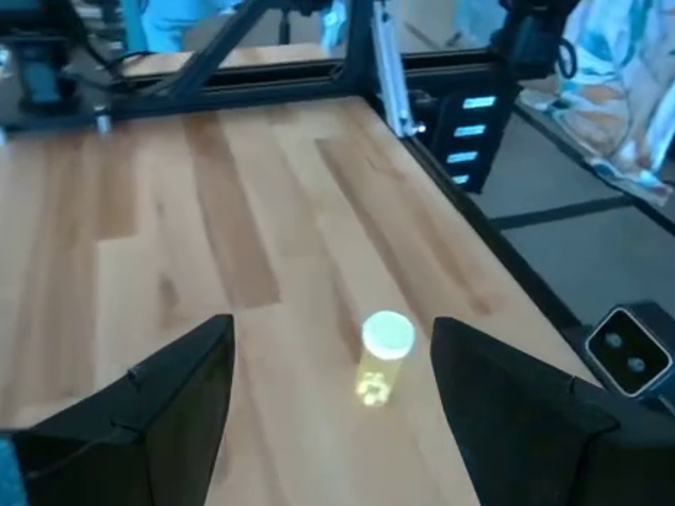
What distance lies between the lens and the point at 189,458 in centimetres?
7.1

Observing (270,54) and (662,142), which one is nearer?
(270,54)

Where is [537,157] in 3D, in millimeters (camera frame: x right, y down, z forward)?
(936, -450, 2291)

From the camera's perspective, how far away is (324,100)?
1.937 feet

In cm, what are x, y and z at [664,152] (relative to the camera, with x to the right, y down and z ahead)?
(145.7, -44.8, 221.8)

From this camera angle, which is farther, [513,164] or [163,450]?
[513,164]

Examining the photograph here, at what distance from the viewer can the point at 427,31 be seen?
123.04 inches

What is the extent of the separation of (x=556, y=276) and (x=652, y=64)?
128.3cm

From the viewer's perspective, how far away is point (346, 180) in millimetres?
467

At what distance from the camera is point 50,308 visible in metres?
0.321

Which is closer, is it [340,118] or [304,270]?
[304,270]

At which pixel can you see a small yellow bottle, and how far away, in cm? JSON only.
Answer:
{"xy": [383, 354], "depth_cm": 25.4}

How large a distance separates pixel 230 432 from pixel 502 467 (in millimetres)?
222

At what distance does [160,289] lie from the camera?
1.128 ft

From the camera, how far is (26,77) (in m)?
0.456

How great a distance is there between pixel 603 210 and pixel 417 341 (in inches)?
77.94

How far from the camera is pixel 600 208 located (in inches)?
79.35

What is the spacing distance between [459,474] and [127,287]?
0.258 metres
